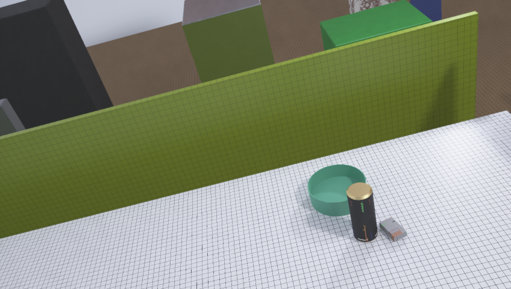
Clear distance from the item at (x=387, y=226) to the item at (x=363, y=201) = 1.1 centimetres
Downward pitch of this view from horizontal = 34°
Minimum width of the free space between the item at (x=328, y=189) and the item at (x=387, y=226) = 7.5 centimetres
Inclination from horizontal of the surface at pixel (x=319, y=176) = 89°
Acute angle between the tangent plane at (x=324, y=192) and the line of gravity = 90°
